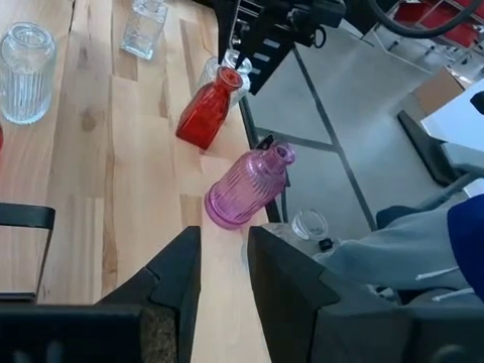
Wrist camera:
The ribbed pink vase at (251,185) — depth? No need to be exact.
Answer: 362 millimeters
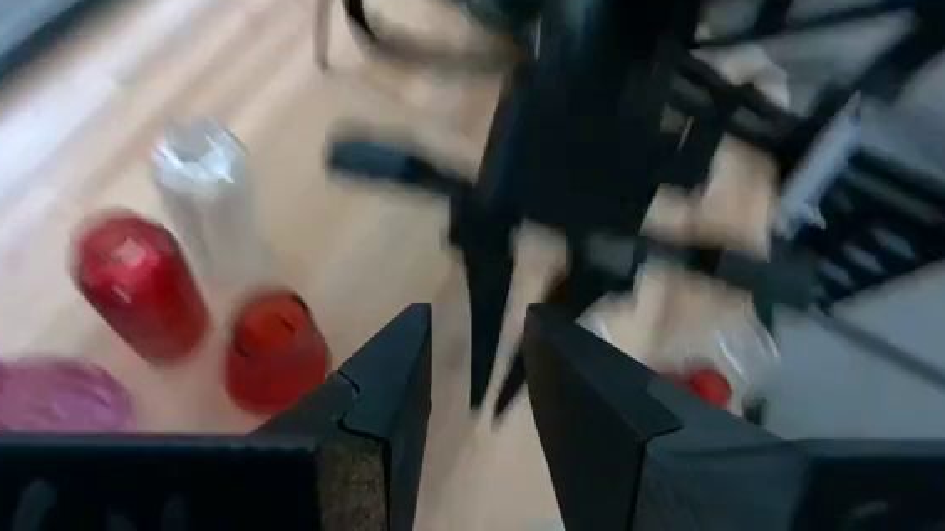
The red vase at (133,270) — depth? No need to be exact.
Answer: 265 millimeters
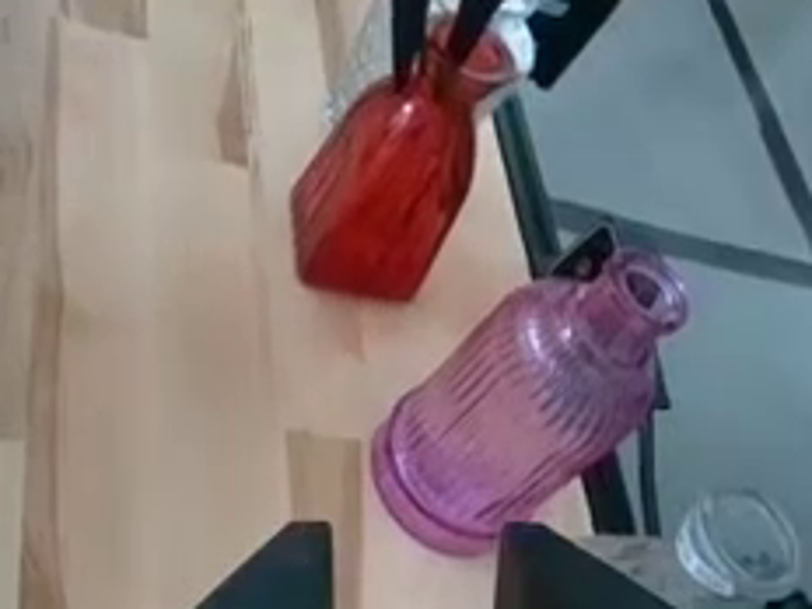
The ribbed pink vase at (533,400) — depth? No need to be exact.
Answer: 362 millimeters
